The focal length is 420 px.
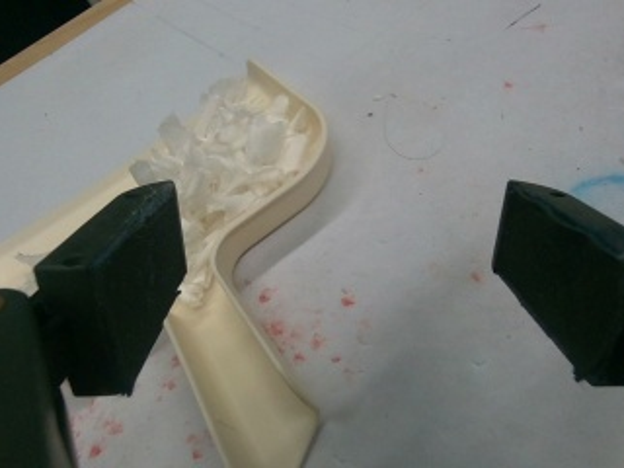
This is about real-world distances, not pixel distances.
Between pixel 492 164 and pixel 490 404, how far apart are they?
0.093 m

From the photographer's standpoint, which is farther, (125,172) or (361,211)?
(125,172)

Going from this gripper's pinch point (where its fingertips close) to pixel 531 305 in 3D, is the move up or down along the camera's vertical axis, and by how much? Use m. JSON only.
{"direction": "down", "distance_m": 0.020}

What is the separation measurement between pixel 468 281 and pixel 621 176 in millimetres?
70

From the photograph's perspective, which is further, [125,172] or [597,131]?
[125,172]

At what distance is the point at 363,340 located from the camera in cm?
14.4

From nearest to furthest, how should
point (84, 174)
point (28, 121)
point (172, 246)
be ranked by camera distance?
point (172, 246) < point (84, 174) < point (28, 121)

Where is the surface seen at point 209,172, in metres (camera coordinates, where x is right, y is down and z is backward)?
(-0.041, -0.024, -0.169)

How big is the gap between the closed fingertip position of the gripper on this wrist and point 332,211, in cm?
7.1

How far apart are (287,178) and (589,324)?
0.125 meters

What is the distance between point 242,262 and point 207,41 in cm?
18.3

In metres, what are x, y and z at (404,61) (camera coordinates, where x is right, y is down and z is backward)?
(0.048, -0.090, -0.220)

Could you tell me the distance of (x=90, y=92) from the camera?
0.957ft

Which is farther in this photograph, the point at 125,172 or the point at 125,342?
the point at 125,172

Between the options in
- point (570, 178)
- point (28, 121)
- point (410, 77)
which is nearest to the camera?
point (570, 178)

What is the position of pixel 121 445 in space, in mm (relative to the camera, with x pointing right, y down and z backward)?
(-66, 74, -147)

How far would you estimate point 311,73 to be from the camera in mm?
235

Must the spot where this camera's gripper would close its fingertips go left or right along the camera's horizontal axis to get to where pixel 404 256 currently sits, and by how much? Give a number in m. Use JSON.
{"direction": "right", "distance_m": 0.028}

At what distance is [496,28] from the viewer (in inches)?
8.43

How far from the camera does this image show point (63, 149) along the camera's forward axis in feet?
0.857

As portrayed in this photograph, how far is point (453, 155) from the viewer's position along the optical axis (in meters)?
0.177

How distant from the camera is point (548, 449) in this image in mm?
113

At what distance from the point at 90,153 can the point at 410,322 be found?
0.212 m

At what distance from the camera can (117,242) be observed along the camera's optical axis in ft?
0.251

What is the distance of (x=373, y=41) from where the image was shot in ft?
0.775

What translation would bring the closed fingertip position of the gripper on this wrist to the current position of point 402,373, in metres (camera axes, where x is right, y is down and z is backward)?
(0.023, 0.049, -0.027)

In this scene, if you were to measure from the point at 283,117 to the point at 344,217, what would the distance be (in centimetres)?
5.8
